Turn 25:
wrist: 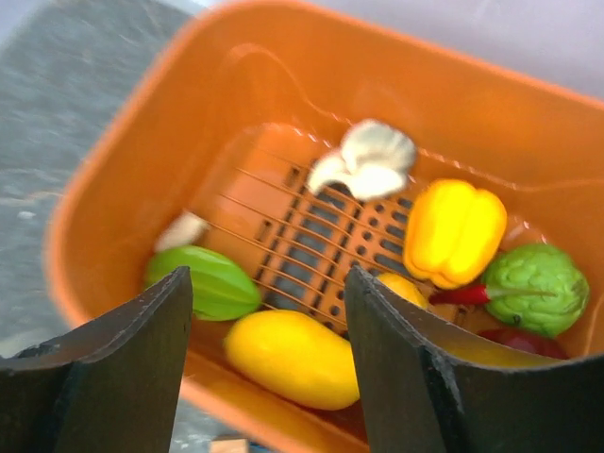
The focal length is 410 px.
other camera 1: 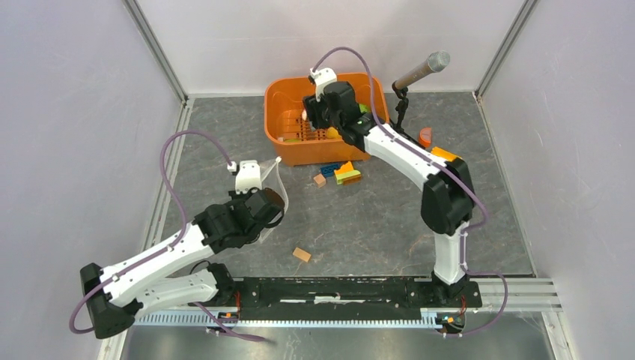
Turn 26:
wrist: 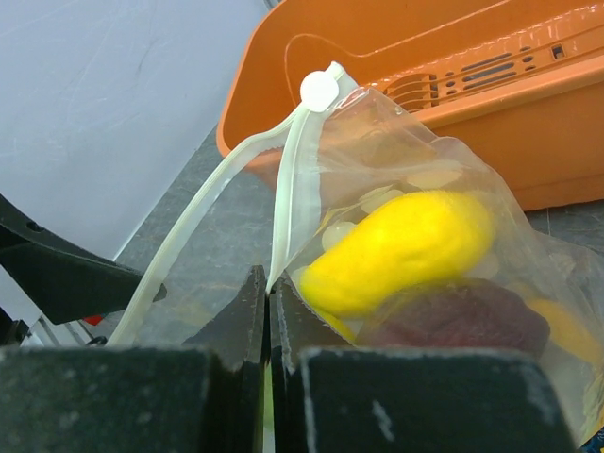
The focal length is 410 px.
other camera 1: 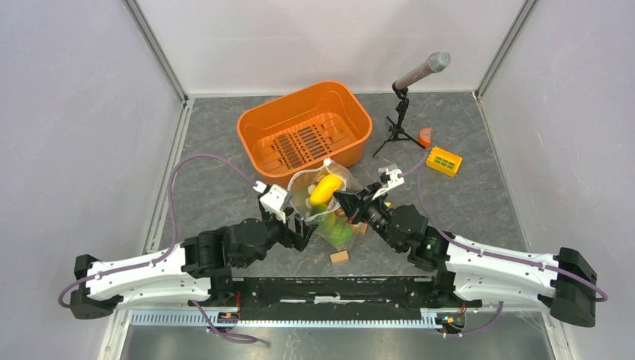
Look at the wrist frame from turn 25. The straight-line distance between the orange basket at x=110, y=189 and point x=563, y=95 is 0.31 m.
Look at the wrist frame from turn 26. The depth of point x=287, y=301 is 0.11 m.
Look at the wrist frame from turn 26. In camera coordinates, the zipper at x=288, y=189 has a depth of 0.15 m.
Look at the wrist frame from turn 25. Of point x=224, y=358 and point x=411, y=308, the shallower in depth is point x=411, y=308.
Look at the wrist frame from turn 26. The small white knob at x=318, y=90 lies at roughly 0.16 m from the camera.
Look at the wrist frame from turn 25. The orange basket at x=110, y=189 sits 0.27 m from the camera.
